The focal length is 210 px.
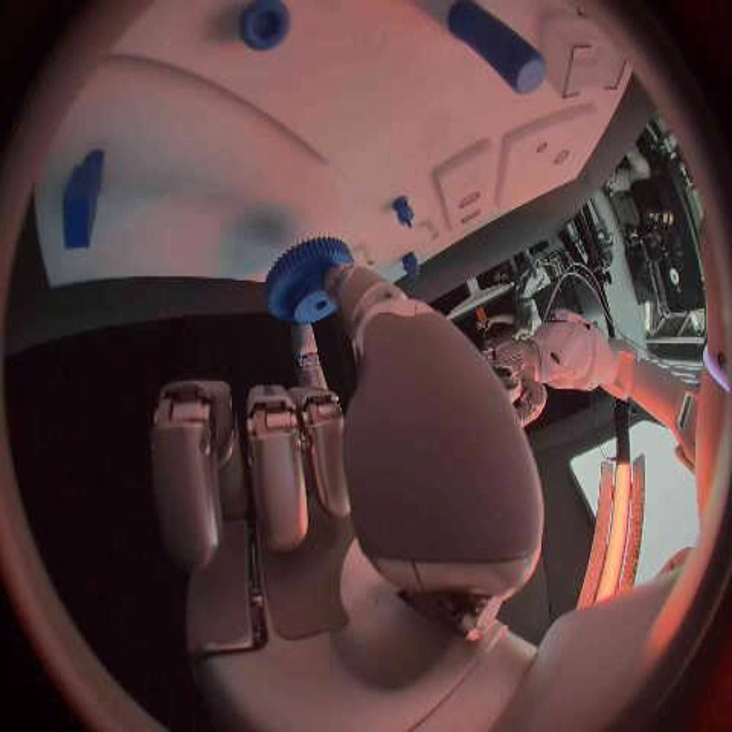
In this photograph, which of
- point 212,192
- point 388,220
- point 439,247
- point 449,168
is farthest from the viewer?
point 439,247

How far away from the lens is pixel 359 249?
199 mm

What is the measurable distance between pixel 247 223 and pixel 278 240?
0.031m

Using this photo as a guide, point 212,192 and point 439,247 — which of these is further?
point 439,247

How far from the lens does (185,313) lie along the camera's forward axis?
15.6cm

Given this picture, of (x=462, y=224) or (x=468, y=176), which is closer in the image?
(x=468, y=176)

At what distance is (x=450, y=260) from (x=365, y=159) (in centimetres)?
29.6

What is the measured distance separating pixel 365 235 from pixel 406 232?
0.171 ft

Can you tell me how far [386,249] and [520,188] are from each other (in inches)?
7.01

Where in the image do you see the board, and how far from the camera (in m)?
(231, 170), 0.072 m

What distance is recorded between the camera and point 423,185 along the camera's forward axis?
14.0cm

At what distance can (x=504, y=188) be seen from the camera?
15.8cm

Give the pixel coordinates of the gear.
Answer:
(311,278)

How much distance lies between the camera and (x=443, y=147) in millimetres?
106

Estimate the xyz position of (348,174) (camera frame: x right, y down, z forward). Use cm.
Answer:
(-0.7, -9.7, 10.9)

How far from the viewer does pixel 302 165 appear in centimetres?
9.1

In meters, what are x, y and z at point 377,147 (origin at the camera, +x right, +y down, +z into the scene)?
(0.010, -0.103, 0.094)

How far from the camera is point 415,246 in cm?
24.0

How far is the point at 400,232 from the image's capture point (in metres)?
0.199
